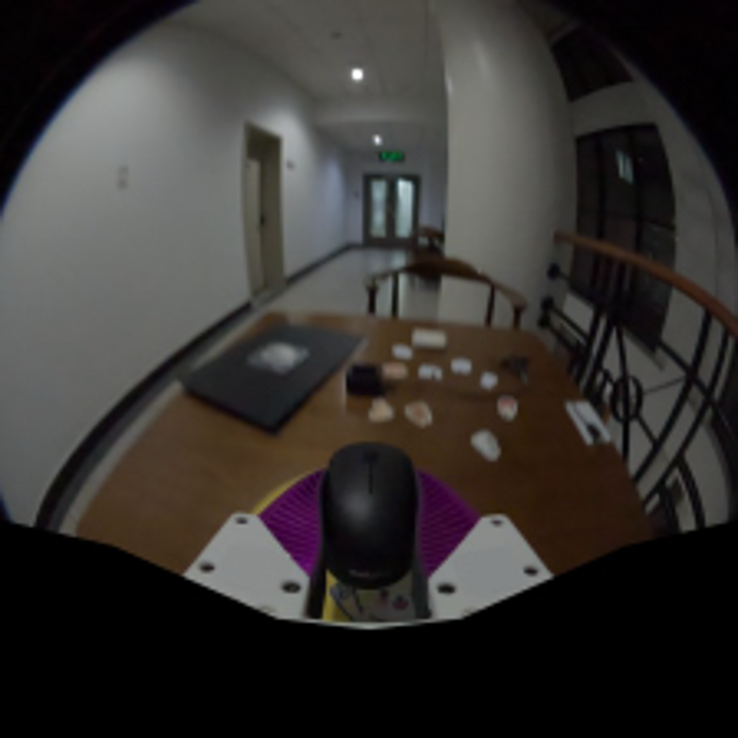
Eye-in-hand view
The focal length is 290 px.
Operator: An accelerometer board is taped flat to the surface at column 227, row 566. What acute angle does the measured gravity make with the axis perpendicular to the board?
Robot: 26°
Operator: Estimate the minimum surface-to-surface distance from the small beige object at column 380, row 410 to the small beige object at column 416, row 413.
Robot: 2 cm
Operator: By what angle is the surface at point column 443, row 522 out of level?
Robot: 26°
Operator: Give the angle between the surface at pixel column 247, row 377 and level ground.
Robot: 2°
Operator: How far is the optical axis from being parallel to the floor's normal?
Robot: 59°
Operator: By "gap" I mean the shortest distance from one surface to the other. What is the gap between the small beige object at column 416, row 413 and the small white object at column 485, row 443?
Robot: 6 cm
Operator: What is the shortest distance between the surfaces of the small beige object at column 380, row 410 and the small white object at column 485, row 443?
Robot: 11 cm
